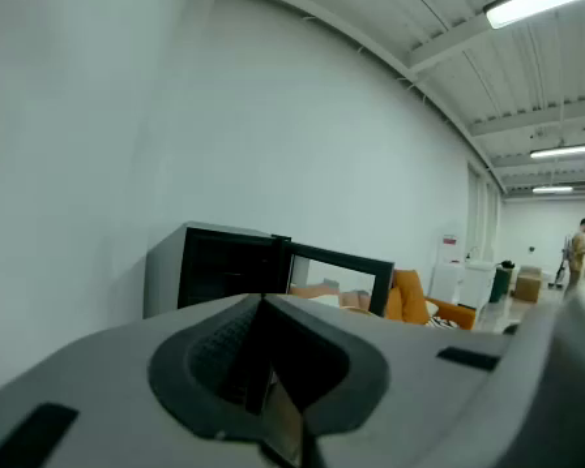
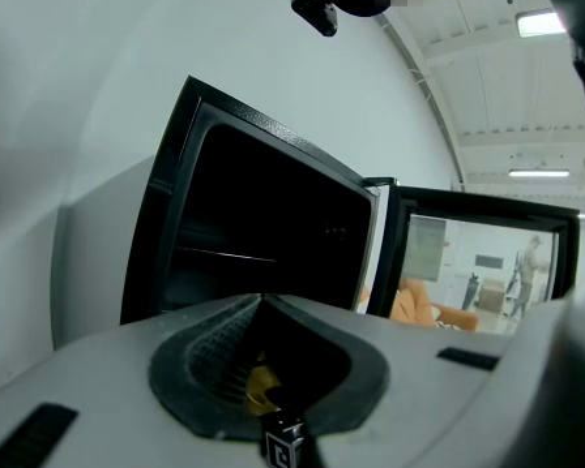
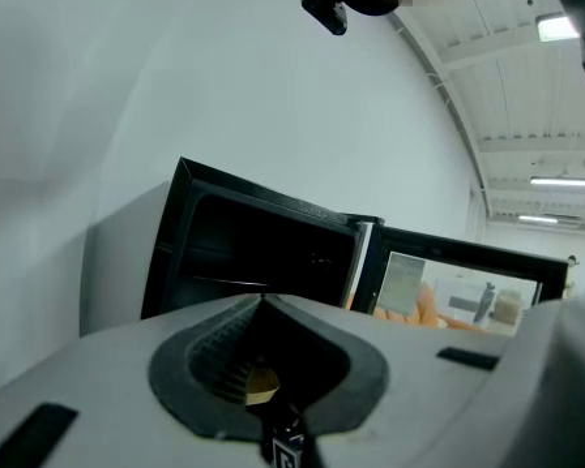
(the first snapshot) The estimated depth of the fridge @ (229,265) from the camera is 3 ft.
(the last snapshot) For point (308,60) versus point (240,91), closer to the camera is point (240,91).
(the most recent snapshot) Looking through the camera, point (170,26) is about 1 ft away.
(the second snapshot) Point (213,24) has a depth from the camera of 1 ft.
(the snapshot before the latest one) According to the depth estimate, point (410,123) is 4 ft from the camera.
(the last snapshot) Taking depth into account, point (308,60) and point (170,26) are 2 ft apart.
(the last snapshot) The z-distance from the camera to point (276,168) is 2 ft.
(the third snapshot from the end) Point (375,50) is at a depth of 4 ft.
